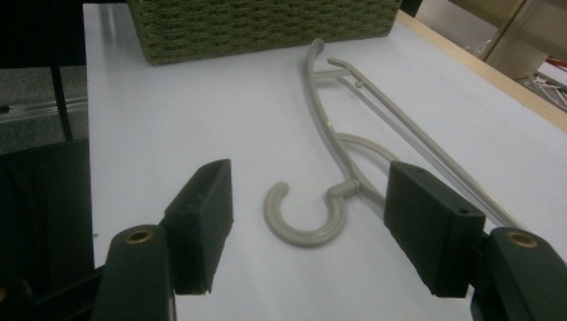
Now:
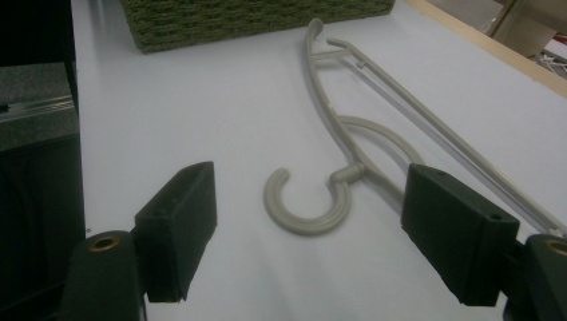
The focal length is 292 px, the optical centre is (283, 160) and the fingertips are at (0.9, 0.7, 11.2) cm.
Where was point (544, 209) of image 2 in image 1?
[524, 226]
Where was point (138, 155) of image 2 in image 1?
[145, 163]
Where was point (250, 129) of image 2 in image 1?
[252, 143]
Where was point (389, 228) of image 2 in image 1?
[381, 241]
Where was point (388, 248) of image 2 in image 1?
[380, 261]
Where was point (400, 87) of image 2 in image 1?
[396, 108]
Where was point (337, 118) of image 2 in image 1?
[335, 135]
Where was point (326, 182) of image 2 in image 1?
[324, 196]
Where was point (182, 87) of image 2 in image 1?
[188, 100]
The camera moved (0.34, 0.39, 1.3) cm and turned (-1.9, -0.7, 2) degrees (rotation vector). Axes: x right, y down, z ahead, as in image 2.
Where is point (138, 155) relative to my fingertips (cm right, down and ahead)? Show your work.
Same point in image 1: (145, 163)
Lens distortion: small
Corrected for the turn = (145, 163) rotated by (1.9, 0.7, -2) degrees = (149, 158)
Disparity in x = 149 - 138 = 11 px
Pixels from centre = 149 - 283 = -134 px
Depth = (focal length * move right - pixels from centre * move ahead) / disparity = (292 * 0.34 - (-134) * 1.3) / 11 = (99.28 - (-174.2)) / 11 = 273.48 / 11 = 24.9 cm
Right of the camera = (x - centre x) * depth / focal length = (138 - 283) * 24.9 / 292 = -12.4 cm
Down from the camera = (y - centre y) * depth / focal length = (155 - 160) * 24.9 / 292 = -0.4 cm
Offset = (right, down, depth) - fingertips = (-12.4, -0.4, 24.9) - (0.9, 0.7, 11.2) = (-13.3, -1.1, 13.7) cm
Would the fingertips close on that exact spot? no
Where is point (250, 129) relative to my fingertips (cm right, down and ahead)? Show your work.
Same point in image 1: (252, 143)
Lens distortion: small
Corrected for the turn = (252, 143) rotated by (1.9, 0.7, -2) degrees = (255, 134)
Disparity in x = 255 - 250 = 5 px, too small to triangulate
Estimated depth ~ 26.8 cm
Right of the camera = (x - centre x) * depth / focal length = (250 - 283) * 26.8 / 292 = -3.0 cm
Down from the camera = (y - centre y) * depth / focal length = (129 - 160) * 26.8 / 292 = -2.8 cm
Offset = (right, down, depth) - fingertips = (-3.0, -2.8, 26.8) - (0.9, 0.7, 11.2) = (-3.9, -3.5, 15.6) cm
Would the fingertips close on that exact spot? no
